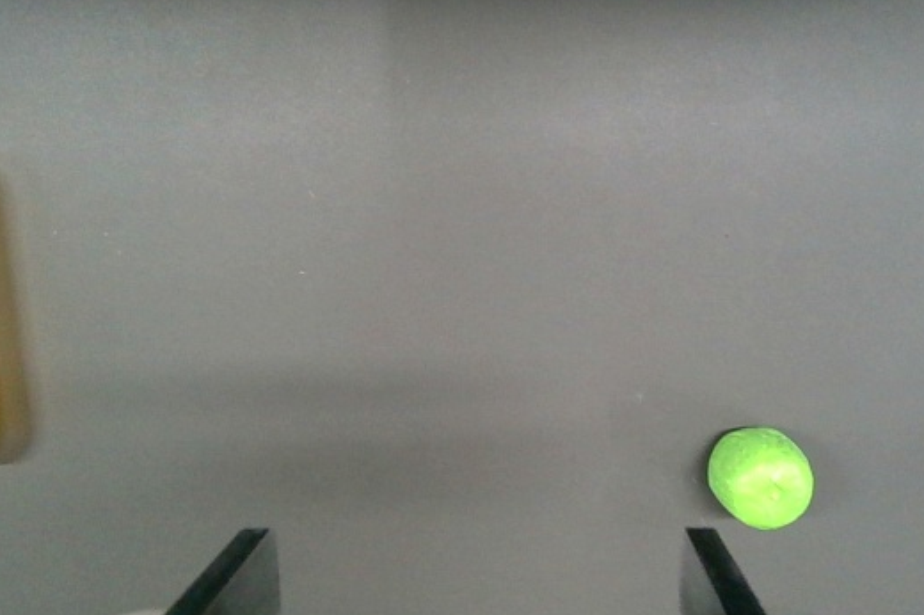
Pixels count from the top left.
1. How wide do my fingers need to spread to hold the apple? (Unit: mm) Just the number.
82
